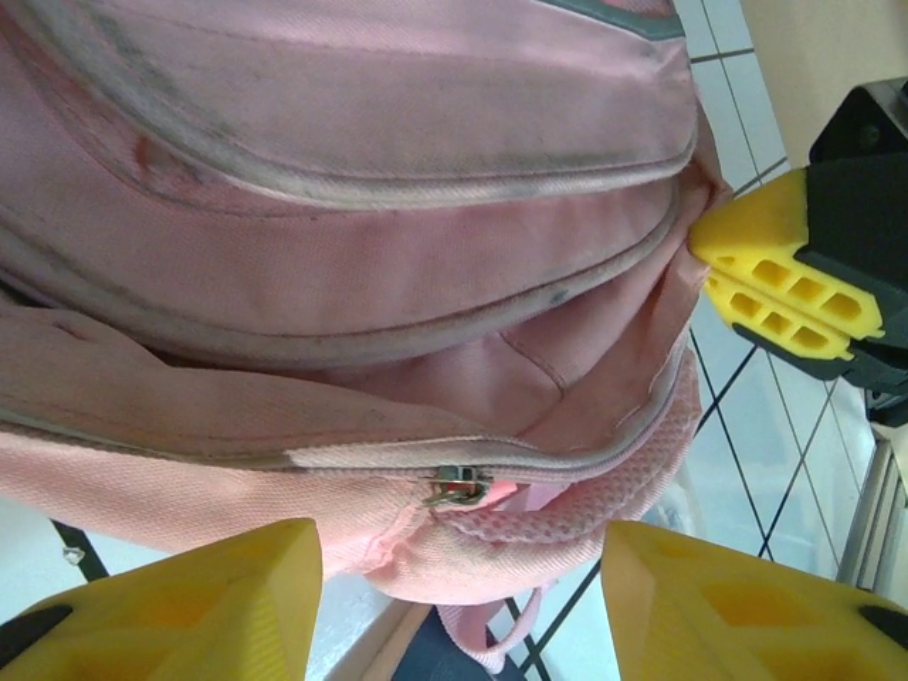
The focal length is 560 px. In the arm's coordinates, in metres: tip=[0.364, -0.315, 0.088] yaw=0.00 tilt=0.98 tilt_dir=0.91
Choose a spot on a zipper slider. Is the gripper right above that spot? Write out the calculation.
Zipper slider: pixel (457, 490)
Spot straight below the gripper: (362, 536)
Gap right in the picture ≈ 0.011 m
Gap up in the picture ≈ 0.009 m
Picture right, in the arm's axes = (cos(yaw), sin(yaw)) = (cos(0.00), sin(0.00)) = (1.000, 0.000)
Picture up, in the arm's axes = (-sin(yaw), cos(yaw)) = (0.000, 1.000)
Move = gap right · picture right + gap up · picture up = 0.011 · (1.000, 0.000) + 0.009 · (0.000, 1.000) = (0.011, 0.009) m
New position = tip + move = (0.364, -0.315) + (0.011, 0.009) = (0.375, -0.306) m
Length of the move = √(0.011² + 0.009²) = 0.014 m
Lined up (within 0.02 m)? 0.014 < 0.02, so yes
